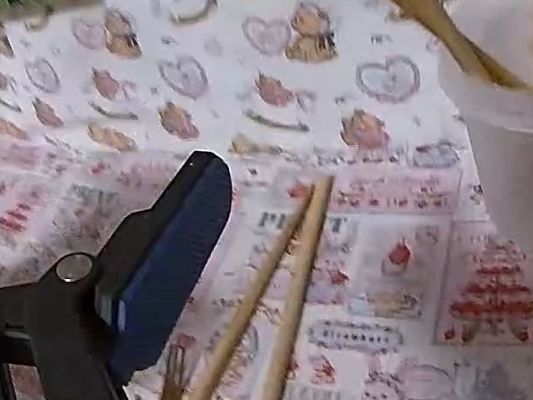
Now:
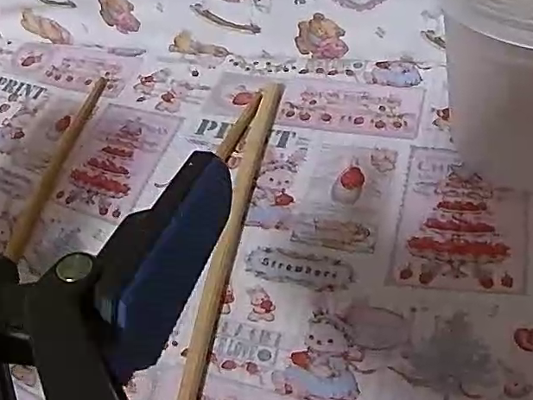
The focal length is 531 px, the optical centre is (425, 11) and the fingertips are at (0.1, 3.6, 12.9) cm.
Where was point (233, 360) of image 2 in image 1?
out of view
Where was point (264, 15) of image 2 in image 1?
[310, 116]
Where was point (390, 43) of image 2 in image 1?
[427, 129]
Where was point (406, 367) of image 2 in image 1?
out of view
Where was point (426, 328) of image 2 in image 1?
[468, 380]
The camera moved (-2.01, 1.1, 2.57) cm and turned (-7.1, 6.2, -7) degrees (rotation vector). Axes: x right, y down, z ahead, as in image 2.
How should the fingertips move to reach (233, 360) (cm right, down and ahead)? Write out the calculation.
Match in image 1: out of view, so can't triangulate
Estimated depth: about 15.4 cm
Right of the camera: about -7.0 cm
Down from the camera: about 12.7 cm
Offset = (right, down, depth) - fingertips = (-7.0, 12.7, 15.4) - (0.1, 3.6, 12.9) = (-7.1, 9.1, 2.5) cm
Between the fingers? no
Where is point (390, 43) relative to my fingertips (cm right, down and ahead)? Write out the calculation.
Match in image 1: (427, 129)
Lens distortion: small
Corrected for the turn = (427, 129) rotated by (7.1, -6.2, 7) degrees = (360, 58)
Shift in x = 360 - 390 = -30 px
Pixels from centre = 360 - 425 = -65 px
Depth = (focal length * move right - pixels from centre * move ahead) / shift = (531 * (-2.01) - (-65) * 2.57) / (-30) = (-1067.31 - (-167.05)) / (-30) = -900.26 / (-30) = 30.0 cm
Right of the camera = (x - centre x) * depth / focal length = (390 - 425) * 30.0 / 531 = -2.0 cm
Down from the camera = (y - centre y) * depth / focal length = (43 - 11) * 30.0 / 531 = 1.8 cm
Offset = (right, down, depth) - fingertips = (-2.0, 1.8, 30.0) - (0.1, 3.6, 12.9) = (-2.1, -1.8, 17.1) cm
Between the fingers? no
